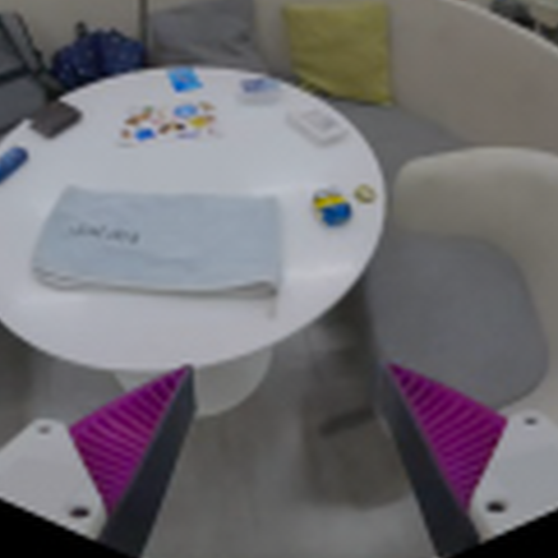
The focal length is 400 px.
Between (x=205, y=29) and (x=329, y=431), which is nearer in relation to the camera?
(x=329, y=431)

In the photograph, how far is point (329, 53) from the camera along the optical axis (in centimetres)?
131.9

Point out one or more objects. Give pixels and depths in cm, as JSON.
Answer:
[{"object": "round white table", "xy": [62, 315], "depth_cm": 49.5}, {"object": "yellow cushion", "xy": [329, 43], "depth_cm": 129.9}, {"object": "white armchair", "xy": [551, 251], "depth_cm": 79.4}, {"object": "pale grey-blue towel", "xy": [163, 246], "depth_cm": 56.9}]

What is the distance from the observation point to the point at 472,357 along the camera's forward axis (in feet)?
2.439

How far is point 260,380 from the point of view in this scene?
1.227 meters

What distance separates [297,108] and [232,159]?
24.6cm

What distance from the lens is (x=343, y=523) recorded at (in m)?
0.970

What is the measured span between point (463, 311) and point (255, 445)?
68.1 centimetres

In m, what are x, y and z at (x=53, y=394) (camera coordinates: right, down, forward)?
(-0.691, 0.380, 1.068)

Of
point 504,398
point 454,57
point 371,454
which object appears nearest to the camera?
point 504,398

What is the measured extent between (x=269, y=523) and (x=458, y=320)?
2.397ft

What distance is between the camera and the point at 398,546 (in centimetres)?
92.0

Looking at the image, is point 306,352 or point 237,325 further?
point 306,352

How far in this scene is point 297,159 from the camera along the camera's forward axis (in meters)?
0.737

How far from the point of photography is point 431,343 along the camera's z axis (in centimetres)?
76.0

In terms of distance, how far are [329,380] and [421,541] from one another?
2.012 feet

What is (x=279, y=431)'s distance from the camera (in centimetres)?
113.5

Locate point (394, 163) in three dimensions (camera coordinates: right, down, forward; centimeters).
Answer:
(35.8, -35.1, 117.8)
